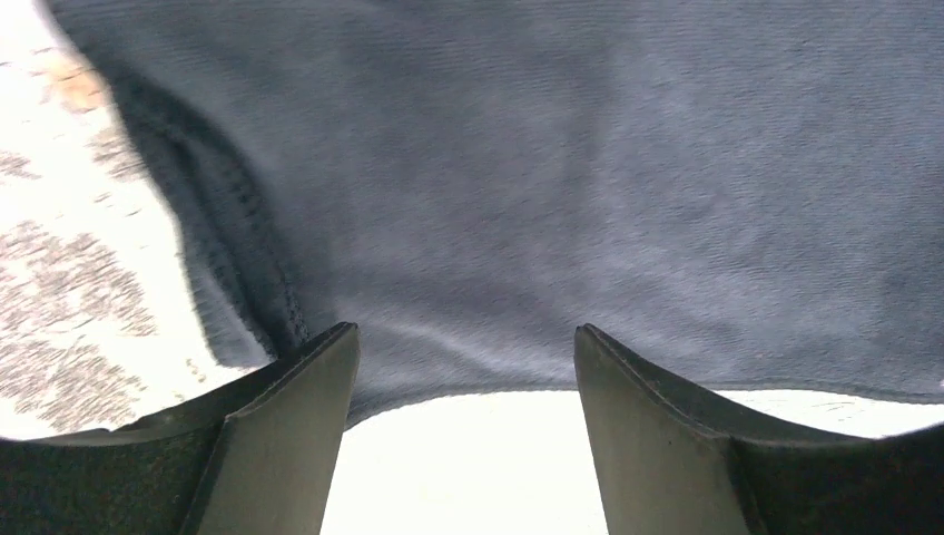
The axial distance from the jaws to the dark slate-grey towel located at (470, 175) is 1.6in.
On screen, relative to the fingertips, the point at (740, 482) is lower.
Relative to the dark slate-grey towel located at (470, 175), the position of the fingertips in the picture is lower.
